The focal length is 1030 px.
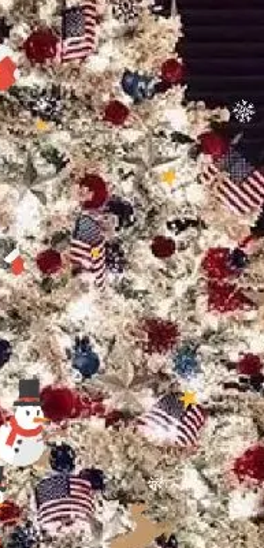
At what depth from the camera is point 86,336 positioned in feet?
7.35

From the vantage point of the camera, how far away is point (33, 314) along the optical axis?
221 cm

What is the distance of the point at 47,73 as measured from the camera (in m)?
2.16

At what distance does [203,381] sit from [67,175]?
54 centimetres

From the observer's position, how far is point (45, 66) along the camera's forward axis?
85.2 inches

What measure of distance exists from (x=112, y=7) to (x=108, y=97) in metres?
0.19

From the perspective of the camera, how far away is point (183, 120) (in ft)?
7.33

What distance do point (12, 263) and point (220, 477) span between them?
66 centimetres

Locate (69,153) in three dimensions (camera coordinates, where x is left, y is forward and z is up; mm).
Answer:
(134, 2182, 256)

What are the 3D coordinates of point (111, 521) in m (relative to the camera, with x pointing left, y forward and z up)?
(0.05, 2.33, -0.56)

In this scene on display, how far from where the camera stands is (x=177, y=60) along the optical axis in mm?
2251

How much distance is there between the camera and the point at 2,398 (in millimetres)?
2222

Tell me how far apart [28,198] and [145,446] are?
24.1 inches

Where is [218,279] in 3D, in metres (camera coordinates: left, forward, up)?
(-0.19, 2.27, -0.01)

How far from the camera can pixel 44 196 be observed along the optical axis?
2199 millimetres

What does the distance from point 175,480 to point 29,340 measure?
46cm

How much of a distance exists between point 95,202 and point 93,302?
216 mm

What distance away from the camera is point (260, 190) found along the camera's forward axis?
2295 mm
